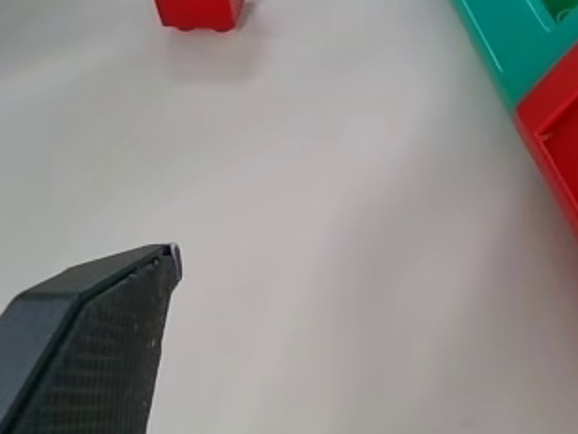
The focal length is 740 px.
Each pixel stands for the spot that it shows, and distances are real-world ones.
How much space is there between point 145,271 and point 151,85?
0.744ft

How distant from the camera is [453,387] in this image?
21.4 cm

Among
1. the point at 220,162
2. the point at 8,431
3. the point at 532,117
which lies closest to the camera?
the point at 8,431

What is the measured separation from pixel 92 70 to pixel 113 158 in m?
0.049

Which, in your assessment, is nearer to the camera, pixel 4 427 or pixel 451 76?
pixel 4 427

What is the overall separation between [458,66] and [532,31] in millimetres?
62

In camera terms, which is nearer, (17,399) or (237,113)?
(17,399)

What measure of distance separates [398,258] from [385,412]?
0.177 ft

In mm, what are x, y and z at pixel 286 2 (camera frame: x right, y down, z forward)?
(-1, -95, 333)

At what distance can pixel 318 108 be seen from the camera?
0.969 ft

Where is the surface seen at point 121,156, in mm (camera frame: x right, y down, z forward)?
(-62, -23, 290)

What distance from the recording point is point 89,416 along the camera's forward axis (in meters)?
0.076

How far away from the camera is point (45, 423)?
0.224 ft

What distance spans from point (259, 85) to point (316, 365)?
127mm

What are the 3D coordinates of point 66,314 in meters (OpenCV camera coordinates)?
(-0.021, 0.009, 0.076)

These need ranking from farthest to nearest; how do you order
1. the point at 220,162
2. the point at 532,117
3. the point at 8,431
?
the point at 220,162 → the point at 532,117 → the point at 8,431

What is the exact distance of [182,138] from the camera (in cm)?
29.4

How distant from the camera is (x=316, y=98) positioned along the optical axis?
0.298 m

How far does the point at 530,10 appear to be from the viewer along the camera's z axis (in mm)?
239

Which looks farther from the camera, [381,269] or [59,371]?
[381,269]

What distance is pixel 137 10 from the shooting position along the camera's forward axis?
33.8 cm

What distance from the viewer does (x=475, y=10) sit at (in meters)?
0.263

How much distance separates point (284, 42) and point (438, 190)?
0.336 ft
